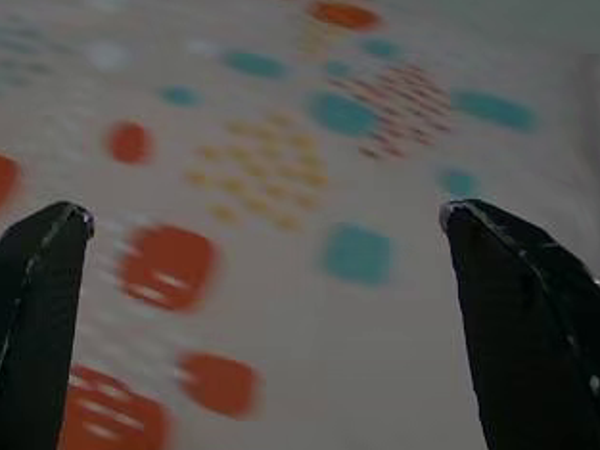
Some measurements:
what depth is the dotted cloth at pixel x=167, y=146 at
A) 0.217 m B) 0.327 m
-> B
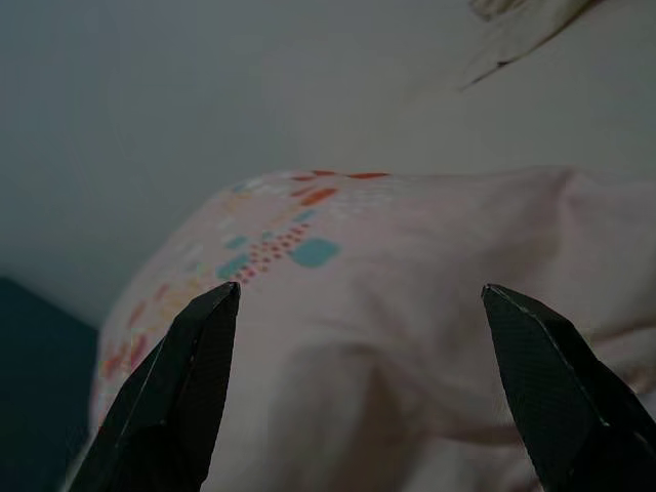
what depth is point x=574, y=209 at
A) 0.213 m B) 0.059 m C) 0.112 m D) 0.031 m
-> A
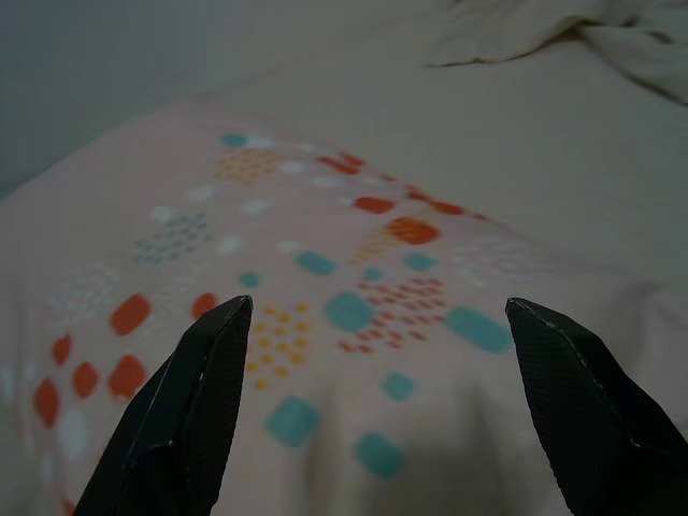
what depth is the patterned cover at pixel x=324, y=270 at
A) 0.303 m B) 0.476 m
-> A
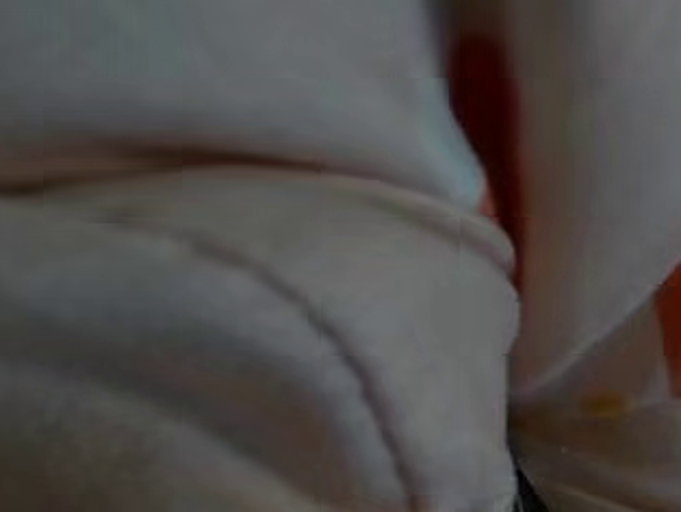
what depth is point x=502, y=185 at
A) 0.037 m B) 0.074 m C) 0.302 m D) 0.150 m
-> B
